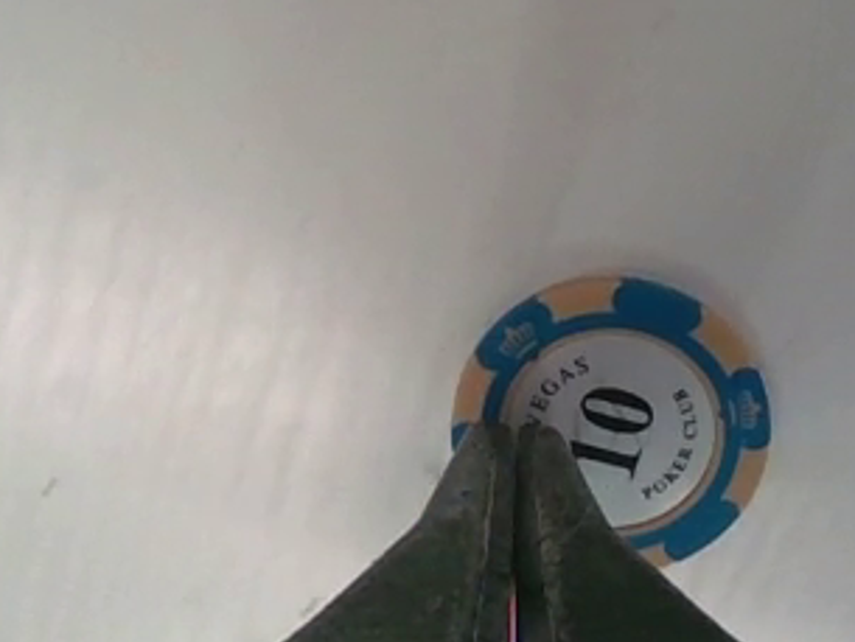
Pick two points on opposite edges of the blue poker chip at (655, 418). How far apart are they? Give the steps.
True size ≈ 3.9 cm
Opposite edges: (494, 323), (757, 478)
Size in the image = √((757 - 494)² + (478 - 323)²) = 305 px
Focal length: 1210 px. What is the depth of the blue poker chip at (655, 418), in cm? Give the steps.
Distance = focal length × true size / size in the image = 1210 × 3.9 / 305 = 15.5 cm
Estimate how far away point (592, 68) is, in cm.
14.2
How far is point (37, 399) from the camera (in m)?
0.157
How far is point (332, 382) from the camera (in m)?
0.155
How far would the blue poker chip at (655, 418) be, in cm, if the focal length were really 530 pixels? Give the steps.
Distance = focal length × true size / size in the image = 530 × 3.9 / 305 = 6.8 cm
